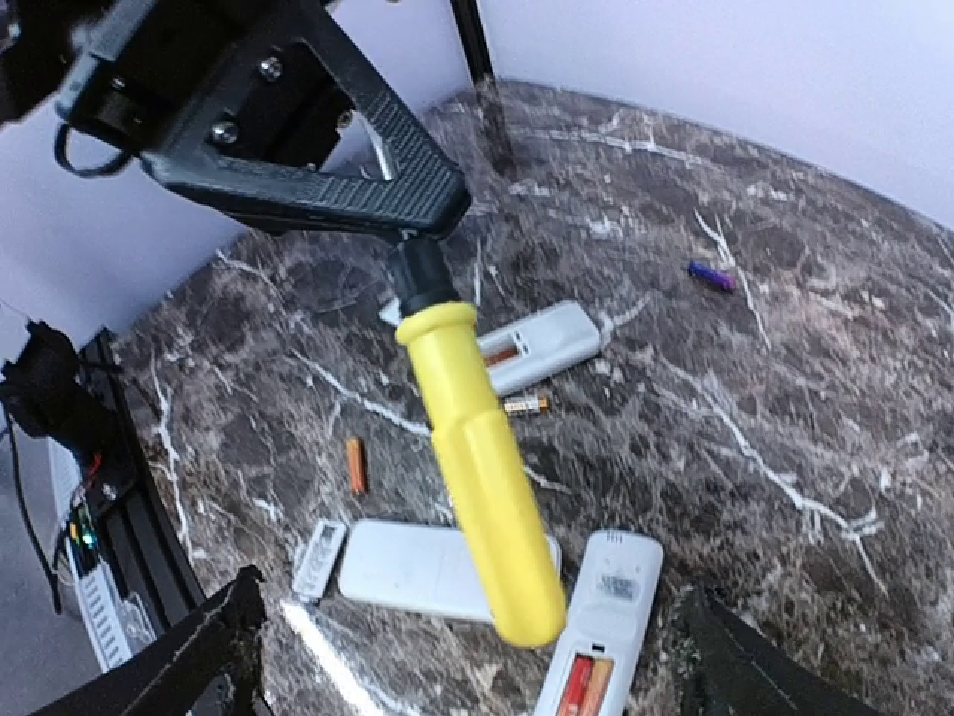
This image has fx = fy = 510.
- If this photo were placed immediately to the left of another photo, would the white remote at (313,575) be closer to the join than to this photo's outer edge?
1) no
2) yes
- 1) no
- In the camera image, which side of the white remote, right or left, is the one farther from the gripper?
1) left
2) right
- 1) left
